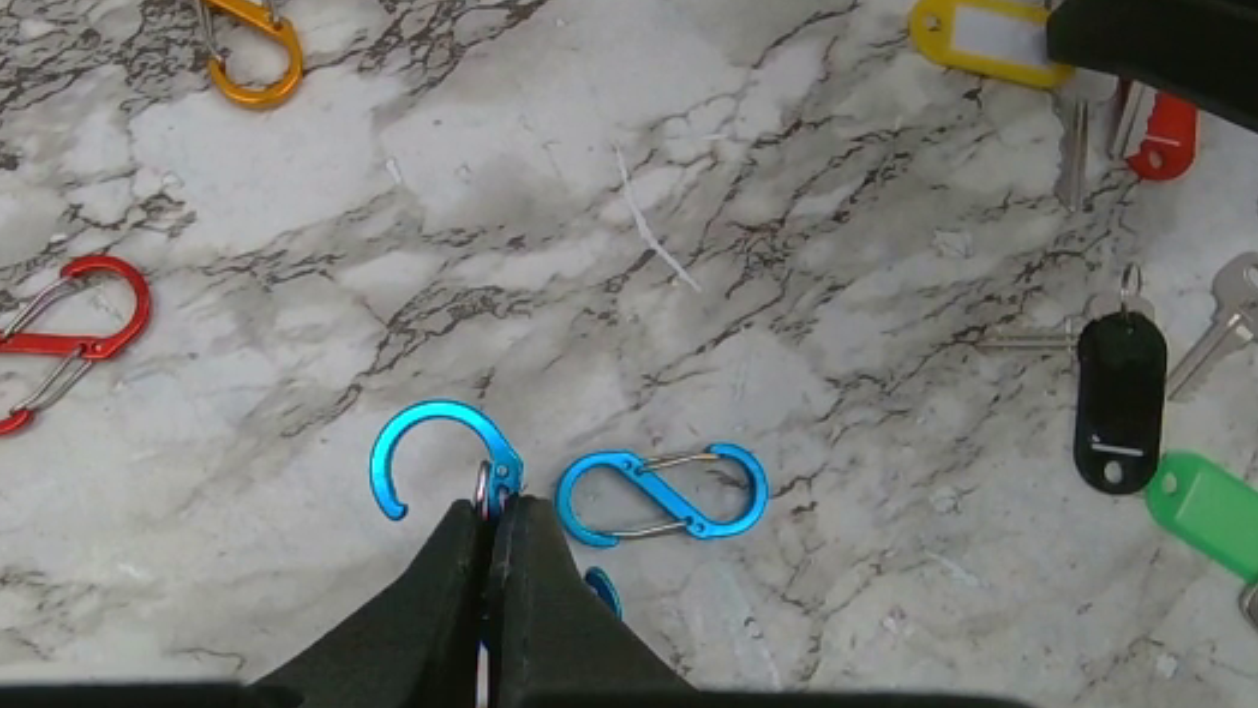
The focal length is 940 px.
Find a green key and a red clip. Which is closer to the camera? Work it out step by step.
Green key: pixel (1235, 524), depth ≈ 24.7 cm
Red clip: pixel (82, 349), depth ≈ 20.9 cm
Comparison: 20.9 < 24.7
Closer: red clip
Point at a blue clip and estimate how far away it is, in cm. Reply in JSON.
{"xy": [637, 469], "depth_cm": 22.2}
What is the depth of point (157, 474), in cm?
21.3
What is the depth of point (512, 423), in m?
0.226
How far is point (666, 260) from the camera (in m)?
0.237
